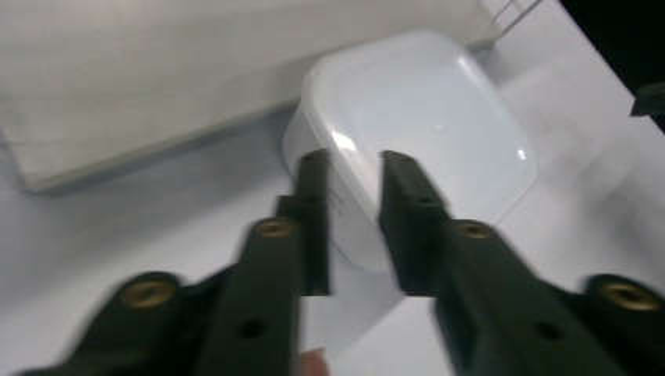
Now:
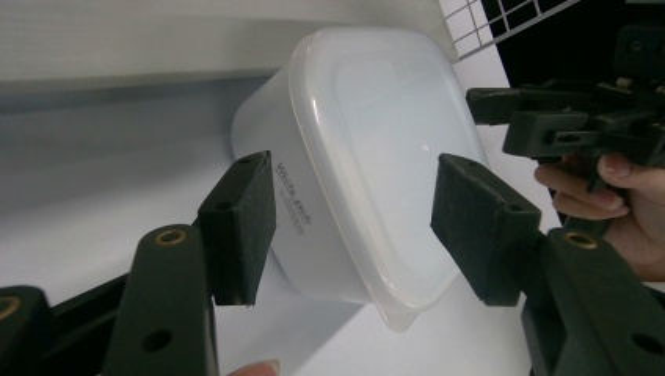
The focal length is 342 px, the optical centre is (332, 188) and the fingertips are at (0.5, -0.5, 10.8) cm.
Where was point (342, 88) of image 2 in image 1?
[347, 98]
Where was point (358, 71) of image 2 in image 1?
[360, 81]
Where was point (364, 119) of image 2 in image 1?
[372, 117]
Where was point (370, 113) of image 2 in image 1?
[378, 111]
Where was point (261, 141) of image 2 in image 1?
[301, 151]
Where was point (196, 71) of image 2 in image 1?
[247, 112]
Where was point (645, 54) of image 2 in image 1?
out of view
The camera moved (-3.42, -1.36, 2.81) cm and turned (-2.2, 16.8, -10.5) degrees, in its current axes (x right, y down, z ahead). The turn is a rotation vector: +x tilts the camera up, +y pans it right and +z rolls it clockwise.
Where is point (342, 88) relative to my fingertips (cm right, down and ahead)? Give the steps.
Match in image 1: (347, 98)
Lens distortion: small
With the camera's turn undone = (347, 98) rotated by (2.2, -16.8, 10.5) degrees = (263, 76)
Parallax in x = 263 − 342 = -79 px
Pixels from centre = 263 − 332 = -69 px
Depth = (focal length × move right − pixels from centre × move ahead) / parallax = (342 × (-3.42) − (-69) × 2.81) / (-79) = (-1169.64 − (-193.89)) / (-79) = -975.75 / (-79) = 12.4 cm
Right of the camera = (x − centre x) × depth / focal length = (342 − 332) × 12.4 / 342 = 0.4 cm
Down from the camera = (y − centre y) × depth / focal length = (88 − 188) × 12.4 / 342 = -3.6 cm
Offset = (right, down, depth) − fingertips = (0.4, -3.6, 12.4) − (0.5, -0.5, 10.8) = (-0.1, -3.1, 1.6) cm
Would the fingertips close on that exact spot? no
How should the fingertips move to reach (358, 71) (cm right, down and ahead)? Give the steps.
Match in image 1: (360, 81)
Lens distortion: small
With the camera's turn undone = (360, 81) rotated by (2.2, -16.8, 10.5) degrees = (280, 63)
Parallax in x = 280 − 358 = -78 px
Pixels from centre = 280 − 332 = -52 px
Depth = (focal length × move right − pixels from centre × move ahead) / parallax = (342 × (-3.42) − (-52) × 2.81) / (-78) = (-1169.64 − (-146.12)) / (-78) = -1023.52 / (-78) = 13.1 cm
Right of the camera = (x − centre x) × depth / focal length = (358 − 332) × 13.1 / 342 = 1.0 cm
Down from the camera = (y − centre y) × depth / focal length = (71 − 188) × 13.1 / 342 = -4.5 cm
Offset = (right, down, depth) − fingertips = (1.0, -4.5, 13.1) − (0.5, -0.5, 10.8) = (0.5, -4.0, 2.3) cm
Would the fingertips close on that exact spot? no
